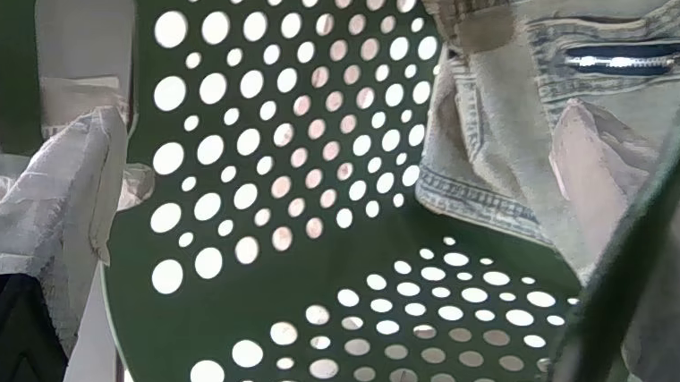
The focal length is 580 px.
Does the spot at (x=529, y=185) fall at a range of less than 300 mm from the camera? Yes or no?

No

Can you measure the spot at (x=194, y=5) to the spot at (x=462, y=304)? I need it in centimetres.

Around 28.4 cm

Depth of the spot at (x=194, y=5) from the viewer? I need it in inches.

Around 13.0 in

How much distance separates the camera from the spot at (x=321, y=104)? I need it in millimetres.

Around 426 mm

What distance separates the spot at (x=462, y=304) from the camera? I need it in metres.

Around 0.437 m

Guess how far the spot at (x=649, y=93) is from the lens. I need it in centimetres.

Around 34.4 cm

